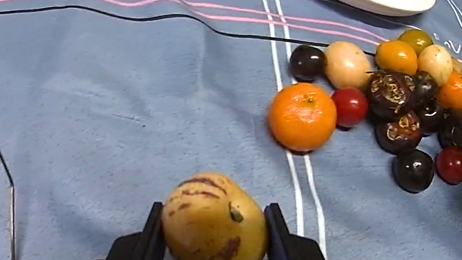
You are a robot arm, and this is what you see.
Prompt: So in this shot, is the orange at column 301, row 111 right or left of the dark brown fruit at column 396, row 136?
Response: Left.

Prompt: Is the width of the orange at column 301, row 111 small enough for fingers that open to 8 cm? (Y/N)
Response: Y.

